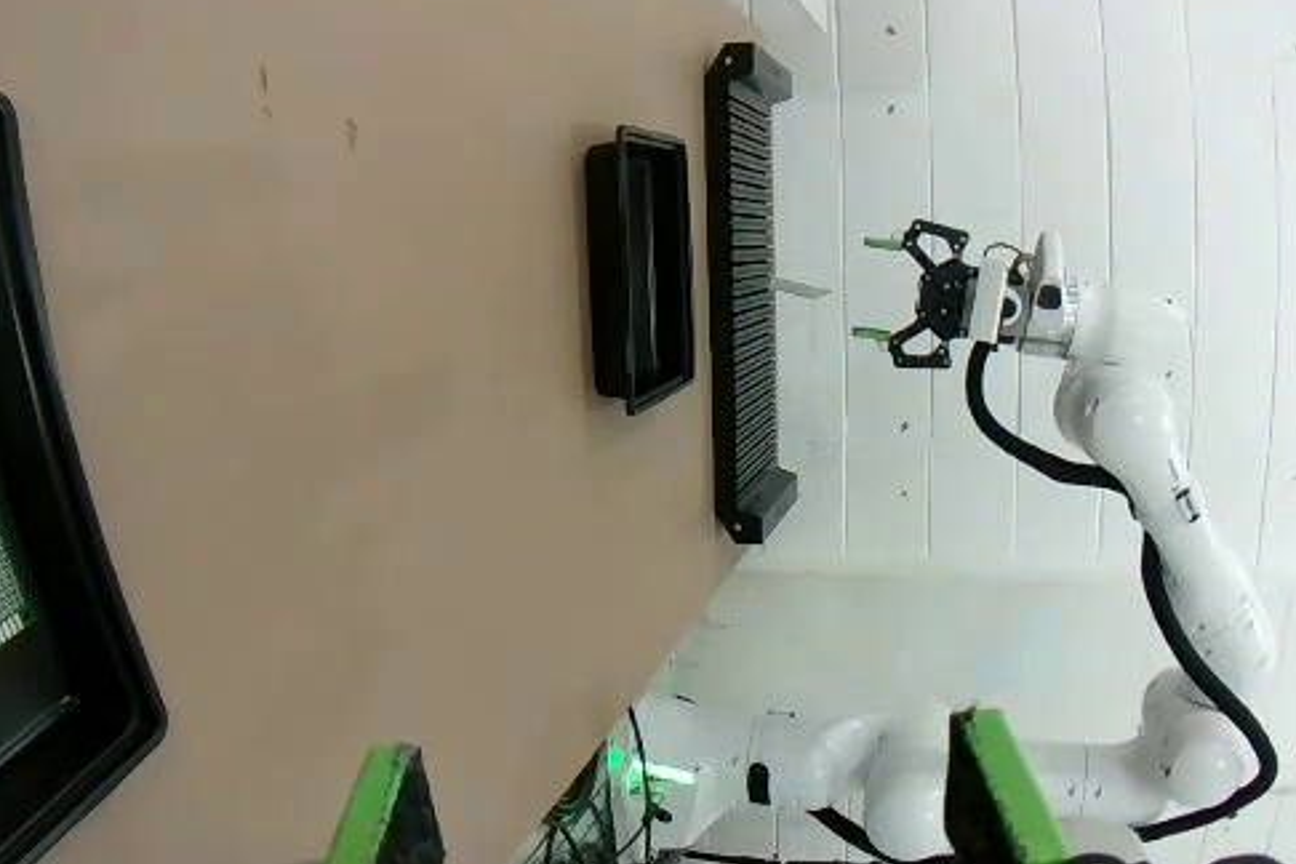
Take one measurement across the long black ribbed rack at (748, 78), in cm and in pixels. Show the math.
Physical span ≈ 47.1 cm
Edge pixels: (747, 43), (754, 542)
Span in pixels = √((754 - 747)² + (542 - 43)²) = 499 px
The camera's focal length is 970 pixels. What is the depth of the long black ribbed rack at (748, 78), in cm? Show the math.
Distance from the camera = focal length × physical span / span in pixels = 970 × 47.1 / 499 = 91.6 cm
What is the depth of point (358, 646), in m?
0.389
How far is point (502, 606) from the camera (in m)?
0.516
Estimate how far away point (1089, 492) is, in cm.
199.9
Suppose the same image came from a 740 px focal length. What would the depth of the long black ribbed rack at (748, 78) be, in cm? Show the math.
Distance from the camera = focal length × physical span / span in pixels = 740 × 47.1 / 499 = 69.8 cm
